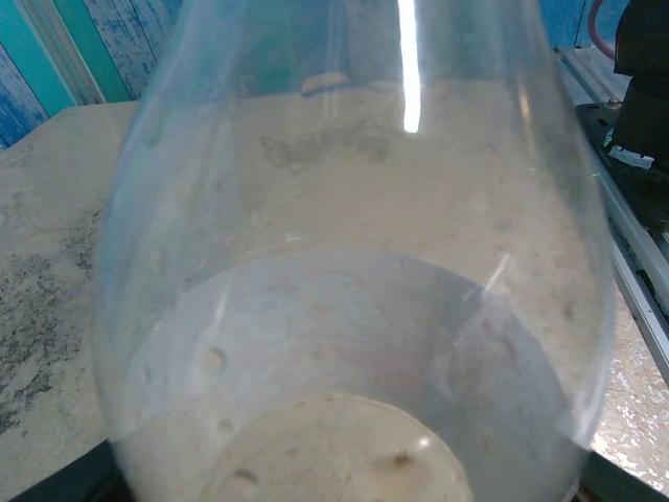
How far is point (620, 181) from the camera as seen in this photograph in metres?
0.335

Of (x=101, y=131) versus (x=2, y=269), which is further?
(x=101, y=131)

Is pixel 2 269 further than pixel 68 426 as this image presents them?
Yes

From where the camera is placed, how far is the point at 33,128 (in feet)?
2.099

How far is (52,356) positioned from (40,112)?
1.798 ft

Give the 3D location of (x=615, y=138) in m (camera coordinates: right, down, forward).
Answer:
(0.240, -0.097, 0.347)

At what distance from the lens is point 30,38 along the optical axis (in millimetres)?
636

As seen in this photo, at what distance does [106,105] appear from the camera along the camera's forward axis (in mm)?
664

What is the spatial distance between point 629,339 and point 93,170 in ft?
1.816

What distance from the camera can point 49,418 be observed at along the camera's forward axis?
24.9cm

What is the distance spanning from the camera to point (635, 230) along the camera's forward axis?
29.8 cm

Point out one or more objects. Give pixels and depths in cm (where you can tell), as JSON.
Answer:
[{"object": "labelled bottle", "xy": [345, 314]}, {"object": "table", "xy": [42, 261], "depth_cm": 37.0}]

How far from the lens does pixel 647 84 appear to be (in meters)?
0.300

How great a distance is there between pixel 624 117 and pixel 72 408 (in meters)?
0.458

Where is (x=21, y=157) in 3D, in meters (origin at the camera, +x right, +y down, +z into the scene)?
(-0.433, -0.129, 0.554)

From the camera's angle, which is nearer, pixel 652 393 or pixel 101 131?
pixel 652 393

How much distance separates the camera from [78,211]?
42.8cm
